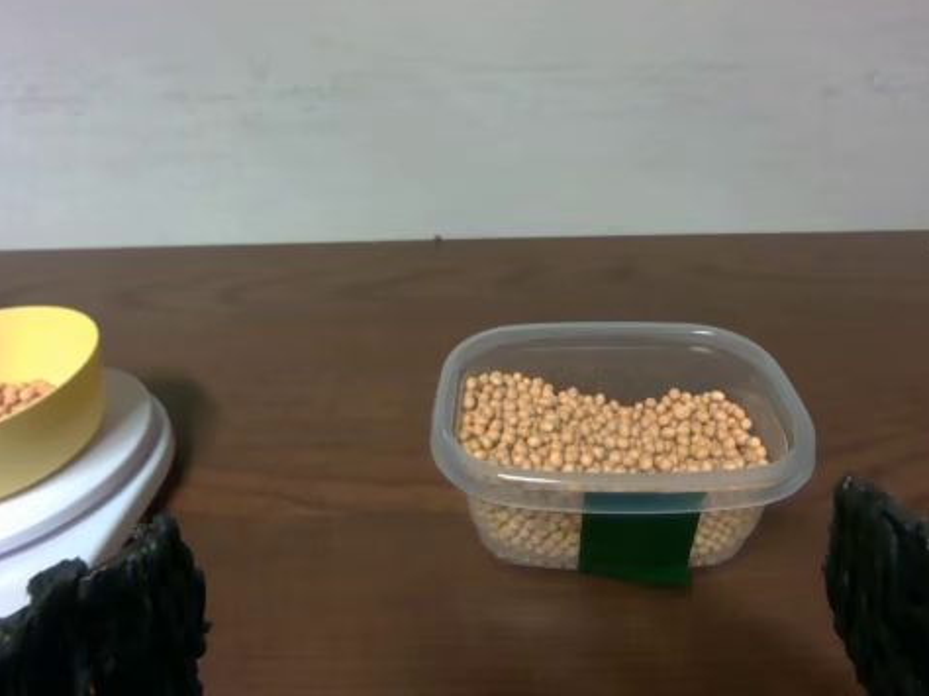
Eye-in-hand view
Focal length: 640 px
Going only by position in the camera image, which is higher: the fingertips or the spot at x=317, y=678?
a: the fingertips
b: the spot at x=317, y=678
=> a
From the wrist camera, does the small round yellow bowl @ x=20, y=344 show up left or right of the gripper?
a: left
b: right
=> a
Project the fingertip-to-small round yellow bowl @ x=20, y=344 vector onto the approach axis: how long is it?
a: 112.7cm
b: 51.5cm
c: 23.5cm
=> c
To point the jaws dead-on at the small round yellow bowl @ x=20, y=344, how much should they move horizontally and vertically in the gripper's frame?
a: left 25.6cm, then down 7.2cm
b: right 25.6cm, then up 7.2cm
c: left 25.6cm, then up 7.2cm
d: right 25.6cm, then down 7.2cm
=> a
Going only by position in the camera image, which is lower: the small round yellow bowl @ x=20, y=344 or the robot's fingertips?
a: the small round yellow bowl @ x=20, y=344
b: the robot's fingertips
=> b
